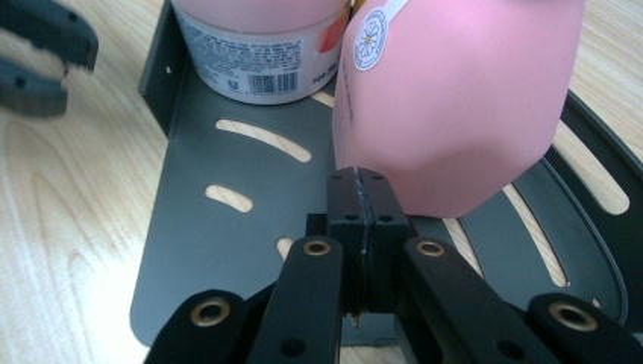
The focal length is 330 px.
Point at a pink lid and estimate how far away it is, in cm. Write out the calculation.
Location: (240, 15)
Edges: (191, 16), (329, 16)
Size in pixels = 329 - 191 = 138 px
True size: about 6.0 cm
Depth = focal length * true size / size in pixels = 330 * 6.0 / 138 = 14.3 cm
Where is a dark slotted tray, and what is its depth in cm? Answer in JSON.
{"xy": [211, 251], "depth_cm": 15.0}
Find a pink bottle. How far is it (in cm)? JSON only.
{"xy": [457, 65], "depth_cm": 7.8}
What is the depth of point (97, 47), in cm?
13.4
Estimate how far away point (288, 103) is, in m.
0.19
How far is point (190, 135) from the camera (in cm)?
17.6
